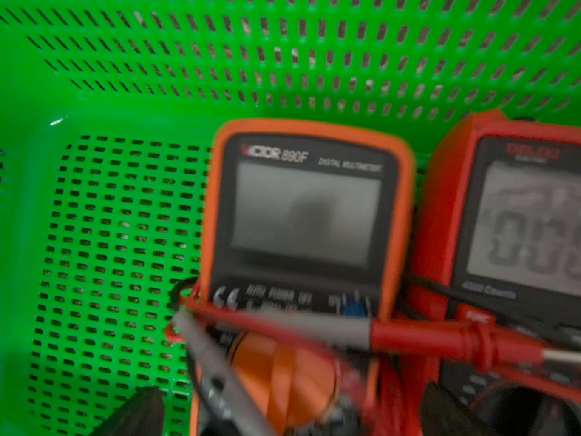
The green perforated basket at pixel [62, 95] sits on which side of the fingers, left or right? Going by the photo, left.
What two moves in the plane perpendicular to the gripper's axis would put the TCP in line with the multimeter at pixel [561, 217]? The gripper should go 8.8 centimeters to the right and 5.2 centimeters up.
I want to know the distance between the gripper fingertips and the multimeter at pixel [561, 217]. Around 10.6 centimeters to the multimeter at pixel [561, 217].
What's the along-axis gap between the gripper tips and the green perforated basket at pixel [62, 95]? 11.1 centimeters along the approach axis.
